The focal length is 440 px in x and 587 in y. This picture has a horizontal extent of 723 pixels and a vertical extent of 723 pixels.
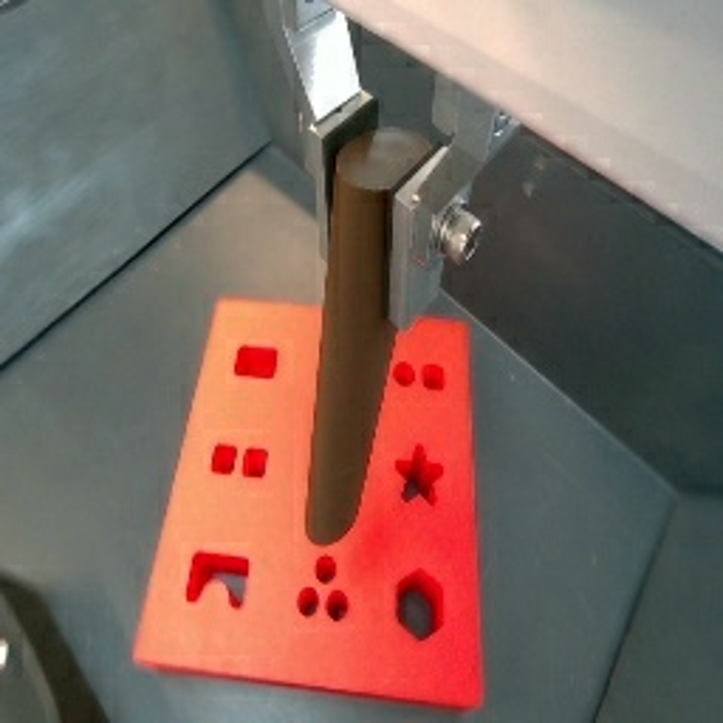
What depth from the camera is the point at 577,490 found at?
1.278 feet

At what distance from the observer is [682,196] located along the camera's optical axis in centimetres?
6.2

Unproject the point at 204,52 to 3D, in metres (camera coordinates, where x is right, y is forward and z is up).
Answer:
(-0.170, 0.500, 0.266)

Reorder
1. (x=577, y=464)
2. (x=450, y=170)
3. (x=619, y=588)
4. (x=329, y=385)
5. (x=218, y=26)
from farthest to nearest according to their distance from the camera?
(x=218, y=26) > (x=577, y=464) > (x=619, y=588) > (x=329, y=385) > (x=450, y=170)

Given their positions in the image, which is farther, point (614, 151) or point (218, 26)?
point (218, 26)

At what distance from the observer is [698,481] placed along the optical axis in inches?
14.75

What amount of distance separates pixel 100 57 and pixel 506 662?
21.44 inches

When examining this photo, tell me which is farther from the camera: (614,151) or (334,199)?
(334,199)

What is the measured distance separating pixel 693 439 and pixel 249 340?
0.381m

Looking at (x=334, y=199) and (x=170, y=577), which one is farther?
(x=170, y=577)

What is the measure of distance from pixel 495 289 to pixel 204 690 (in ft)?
1.186

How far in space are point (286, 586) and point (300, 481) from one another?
0.058 meters

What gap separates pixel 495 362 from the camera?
0.443 m

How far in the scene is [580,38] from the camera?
63 millimetres

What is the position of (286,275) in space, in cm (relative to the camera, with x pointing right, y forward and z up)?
(-7.3, 48.4, 7.1)

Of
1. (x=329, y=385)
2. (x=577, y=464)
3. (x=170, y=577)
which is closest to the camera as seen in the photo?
(x=329, y=385)

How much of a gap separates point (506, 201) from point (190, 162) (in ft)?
1.156

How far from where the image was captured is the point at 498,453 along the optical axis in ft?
1.320

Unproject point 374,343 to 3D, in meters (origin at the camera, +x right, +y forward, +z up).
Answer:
(0.007, 0.148, 0.005)

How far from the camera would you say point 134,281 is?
0.475 meters

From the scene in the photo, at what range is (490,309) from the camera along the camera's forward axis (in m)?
0.449

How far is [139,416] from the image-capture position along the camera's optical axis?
1.345 ft

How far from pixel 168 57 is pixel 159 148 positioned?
0.235 feet
